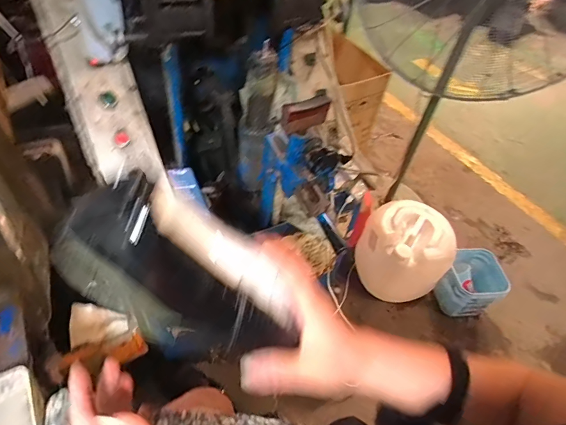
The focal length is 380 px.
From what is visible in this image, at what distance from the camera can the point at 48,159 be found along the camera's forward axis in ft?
4.949

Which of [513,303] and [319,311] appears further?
[513,303]

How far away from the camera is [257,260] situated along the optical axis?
0.334 m

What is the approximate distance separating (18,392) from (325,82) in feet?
2.922

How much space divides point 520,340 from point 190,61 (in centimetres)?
159.5

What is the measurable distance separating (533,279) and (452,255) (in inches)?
25.18

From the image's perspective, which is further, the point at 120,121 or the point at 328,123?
the point at 328,123

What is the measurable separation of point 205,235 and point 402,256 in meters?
1.174

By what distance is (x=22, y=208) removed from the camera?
2.309ft

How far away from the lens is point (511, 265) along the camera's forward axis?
1.787m

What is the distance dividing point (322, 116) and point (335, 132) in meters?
0.398

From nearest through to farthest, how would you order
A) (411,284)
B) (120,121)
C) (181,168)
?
(120,121) < (181,168) < (411,284)

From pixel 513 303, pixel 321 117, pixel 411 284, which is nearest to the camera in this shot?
pixel 321 117

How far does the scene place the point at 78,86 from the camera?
0.824m

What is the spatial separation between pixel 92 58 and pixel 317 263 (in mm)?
822

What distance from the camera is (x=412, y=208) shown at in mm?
1481

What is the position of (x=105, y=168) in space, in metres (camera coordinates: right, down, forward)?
(-0.377, -0.093, 0.815)

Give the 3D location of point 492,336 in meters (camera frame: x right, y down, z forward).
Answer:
(0.842, 0.497, 1.535)

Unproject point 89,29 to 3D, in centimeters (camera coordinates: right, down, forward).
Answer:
(-37.9, -36.0, 75.6)

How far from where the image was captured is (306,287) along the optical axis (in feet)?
1.193

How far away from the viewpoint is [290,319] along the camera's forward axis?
0.343m

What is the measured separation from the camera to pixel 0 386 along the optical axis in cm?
53.0

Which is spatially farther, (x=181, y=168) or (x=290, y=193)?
(x=181, y=168)
